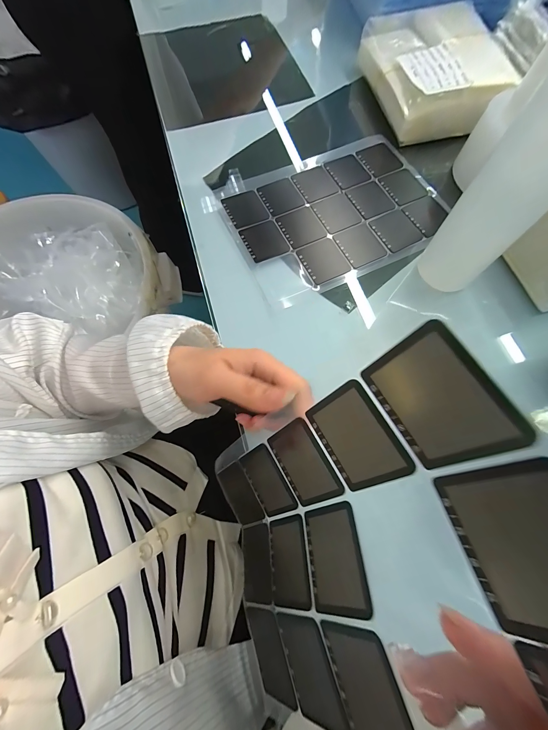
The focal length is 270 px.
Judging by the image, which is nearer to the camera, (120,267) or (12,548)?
(12,548)

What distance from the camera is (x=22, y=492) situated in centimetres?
19.2

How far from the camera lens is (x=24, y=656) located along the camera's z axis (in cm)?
16.1

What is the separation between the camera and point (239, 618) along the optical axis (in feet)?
1.020

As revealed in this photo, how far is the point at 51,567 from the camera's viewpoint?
191 millimetres

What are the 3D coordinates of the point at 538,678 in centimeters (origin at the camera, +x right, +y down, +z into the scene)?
(9.4, 11.2, 9.8)

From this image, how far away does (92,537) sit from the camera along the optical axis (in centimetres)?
21.6

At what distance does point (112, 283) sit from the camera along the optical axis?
64.3cm

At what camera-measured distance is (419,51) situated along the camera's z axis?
1.263ft

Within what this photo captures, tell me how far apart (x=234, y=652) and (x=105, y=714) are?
15.3 centimetres

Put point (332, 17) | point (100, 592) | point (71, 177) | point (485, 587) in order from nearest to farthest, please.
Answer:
point (485, 587) → point (100, 592) → point (332, 17) → point (71, 177)

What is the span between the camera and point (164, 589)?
10.51 inches

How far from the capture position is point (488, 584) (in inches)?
4.30

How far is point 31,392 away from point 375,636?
1.019 feet

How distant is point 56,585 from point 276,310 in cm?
29.3

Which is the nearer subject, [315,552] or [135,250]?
[315,552]

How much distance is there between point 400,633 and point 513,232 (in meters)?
0.313

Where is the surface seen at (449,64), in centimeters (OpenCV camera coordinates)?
(23.3, -40.0, 36.5)

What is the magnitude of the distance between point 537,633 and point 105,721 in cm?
23.7

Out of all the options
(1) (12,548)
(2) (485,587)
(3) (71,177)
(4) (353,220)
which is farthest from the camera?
(3) (71,177)

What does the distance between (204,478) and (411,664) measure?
28.3cm

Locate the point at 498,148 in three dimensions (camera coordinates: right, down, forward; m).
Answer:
(0.179, -0.173, 0.219)

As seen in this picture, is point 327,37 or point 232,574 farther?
point 327,37
